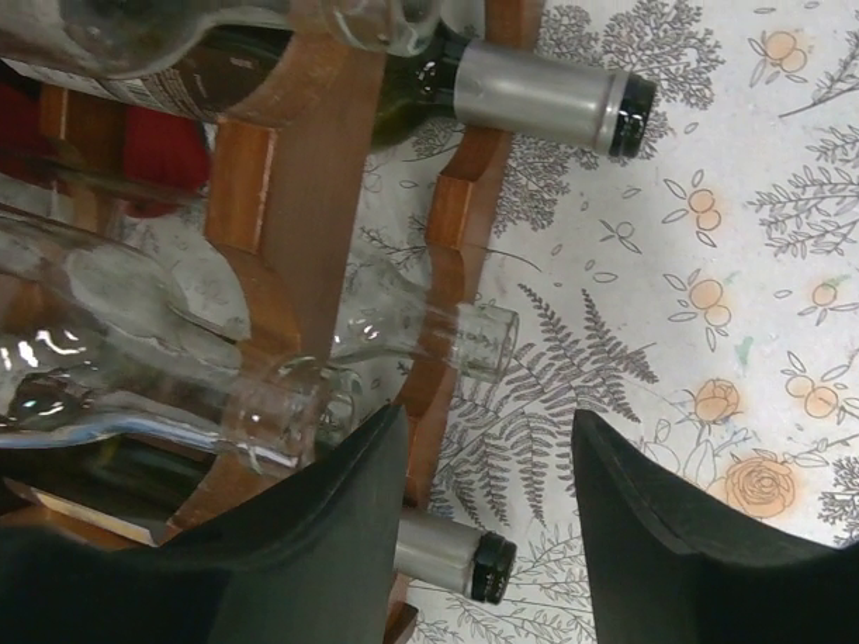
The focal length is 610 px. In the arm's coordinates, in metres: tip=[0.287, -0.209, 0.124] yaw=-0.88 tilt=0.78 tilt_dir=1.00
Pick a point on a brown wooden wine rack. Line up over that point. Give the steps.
Brown wooden wine rack: pixel (284, 186)
Going straight down, the gripper lands at: (576, 349)
Error right in the image ≈ -0.036 m
Error up in the image ≈ 0.055 m
Image right, in the arm's axes = (cos(yaw), sin(yaw)) = (cos(-0.88), sin(-0.88)) = (0.637, -0.771)
Image up, in the arm's axes = (-sin(yaw), cos(yaw)) = (0.771, 0.637)
Move = error right · image right + error up · image up = -0.036 · (0.637, -0.771) + 0.055 · (0.771, 0.637) = (0.019, 0.063) m
Goal = tip + move = (0.287, -0.209) + (0.019, 0.063) = (0.306, -0.146) m
Length of the move = √(0.019² + 0.063²) = 0.066 m
Lined up before the move (within 0.02 m)? 0.066 ≥ 0.02, so no
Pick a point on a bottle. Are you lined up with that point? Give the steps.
Bottle: pixel (61, 357)
Going straight down, the gripper lands at: (576, 349)
Error right in the image ≈ -0.097 m
Error up in the image ≈ 0.016 m
Image right, in the arm's axes = (cos(yaw), sin(yaw)) = (cos(-0.88), sin(-0.88)) = (0.637, -0.771)
Image up, in the arm's axes = (-sin(yaw), cos(yaw)) = (0.771, 0.637)
Move = error right · image right + error up · image up = -0.097 · (0.637, -0.771) + 0.016 · (0.771, 0.637) = (-0.049, 0.085) m
Goal = tip + move = (0.287, -0.209) + (-0.049, 0.085) = (0.238, -0.124) m
Length of the move = √((-0.049)² + 0.085²) = 0.098 m
Lined up (within 0.02 m)? 0.098 ≥ 0.02, so no
